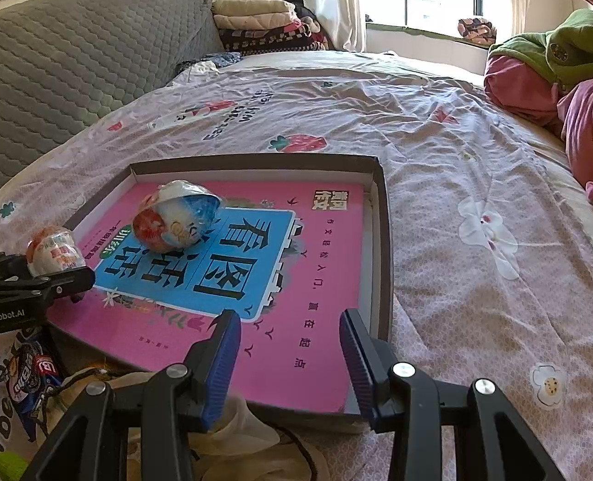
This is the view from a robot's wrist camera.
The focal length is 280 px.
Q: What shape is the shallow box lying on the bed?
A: The box is rectangular.
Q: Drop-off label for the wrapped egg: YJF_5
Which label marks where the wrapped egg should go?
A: YJF_5
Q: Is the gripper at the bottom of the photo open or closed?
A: Open
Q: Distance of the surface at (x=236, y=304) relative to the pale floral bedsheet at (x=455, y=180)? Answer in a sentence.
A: The direct distance between the pale floral bedsheet at (x=455, y=180) and the surface at (x=236, y=304) works out to 262 mm.
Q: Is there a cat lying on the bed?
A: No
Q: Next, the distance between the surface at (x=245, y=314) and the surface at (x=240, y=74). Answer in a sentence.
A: The vector from the surface at (x=245, y=314) to the surface at (x=240, y=74) has a length of 810 mm.
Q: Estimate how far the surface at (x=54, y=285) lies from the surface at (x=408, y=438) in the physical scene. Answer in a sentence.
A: In the real scene, the surface at (x=408, y=438) and the surface at (x=54, y=285) are separated by 210 mm, point to point.
